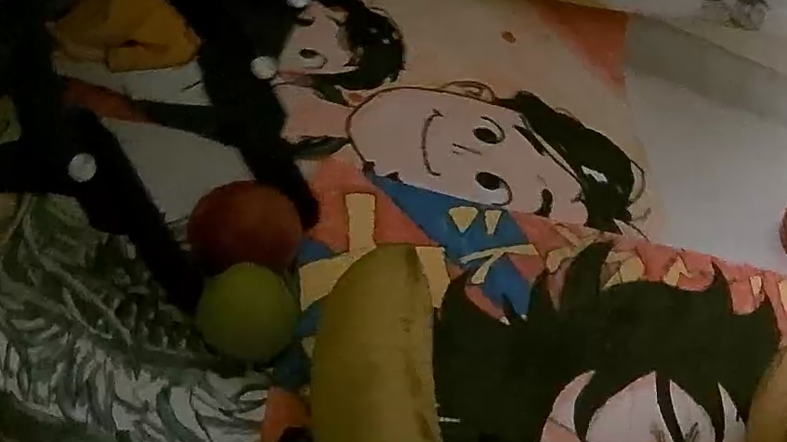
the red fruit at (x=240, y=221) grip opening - 32 mm
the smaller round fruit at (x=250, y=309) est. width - 26 mm
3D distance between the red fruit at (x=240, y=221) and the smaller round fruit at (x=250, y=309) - 26 mm
